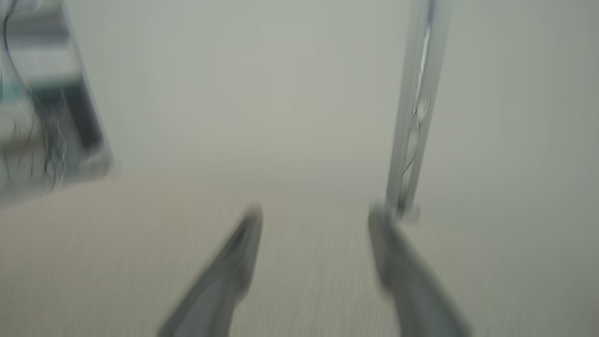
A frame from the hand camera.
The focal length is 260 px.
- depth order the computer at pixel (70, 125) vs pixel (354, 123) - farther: computer at pixel (70, 125)
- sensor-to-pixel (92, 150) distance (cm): 129.9
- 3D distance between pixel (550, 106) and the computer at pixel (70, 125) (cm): 168.5
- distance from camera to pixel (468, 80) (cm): 52.3
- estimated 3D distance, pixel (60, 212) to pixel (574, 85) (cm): 89.4
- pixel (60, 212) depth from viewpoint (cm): 39.8
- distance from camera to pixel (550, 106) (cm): 47.9
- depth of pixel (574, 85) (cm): 45.5
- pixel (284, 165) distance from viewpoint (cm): 73.2
